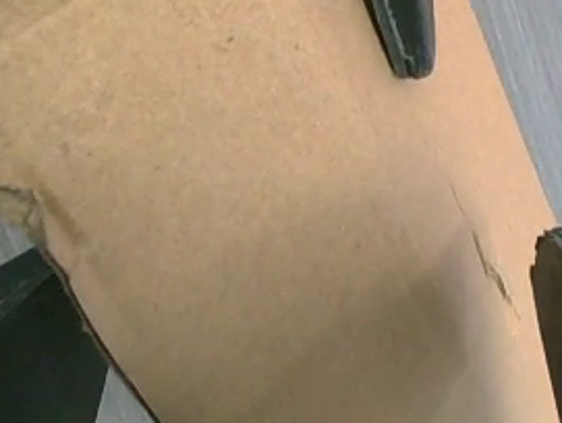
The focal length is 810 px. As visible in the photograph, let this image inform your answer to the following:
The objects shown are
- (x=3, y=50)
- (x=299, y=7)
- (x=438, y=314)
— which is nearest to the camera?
(x=3, y=50)

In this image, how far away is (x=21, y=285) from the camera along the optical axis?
111 millimetres

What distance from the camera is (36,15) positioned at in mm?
90

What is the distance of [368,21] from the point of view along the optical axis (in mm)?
128

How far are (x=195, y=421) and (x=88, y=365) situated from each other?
34 millimetres

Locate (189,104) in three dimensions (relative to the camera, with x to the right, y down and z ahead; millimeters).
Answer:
(-11, -13, 101)

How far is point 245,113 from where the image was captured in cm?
10.6

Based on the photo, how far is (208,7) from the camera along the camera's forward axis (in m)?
0.10

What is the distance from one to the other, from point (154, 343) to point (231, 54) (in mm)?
37

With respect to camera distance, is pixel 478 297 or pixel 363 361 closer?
pixel 363 361

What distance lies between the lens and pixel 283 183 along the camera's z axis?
11.1cm

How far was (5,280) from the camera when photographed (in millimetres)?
113

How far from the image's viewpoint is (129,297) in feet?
0.33

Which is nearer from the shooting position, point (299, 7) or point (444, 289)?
point (299, 7)

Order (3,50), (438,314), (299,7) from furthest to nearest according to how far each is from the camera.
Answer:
1. (438,314)
2. (299,7)
3. (3,50)

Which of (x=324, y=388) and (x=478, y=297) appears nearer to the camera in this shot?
(x=324, y=388)

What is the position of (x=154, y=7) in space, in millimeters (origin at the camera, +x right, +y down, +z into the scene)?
(-15, -24, 96)

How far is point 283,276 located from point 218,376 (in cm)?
1.5

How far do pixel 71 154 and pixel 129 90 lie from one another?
0.01 metres

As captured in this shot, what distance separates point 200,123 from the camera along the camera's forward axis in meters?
0.10

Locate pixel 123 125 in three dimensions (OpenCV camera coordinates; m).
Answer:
(-0.018, -0.010, 0.096)
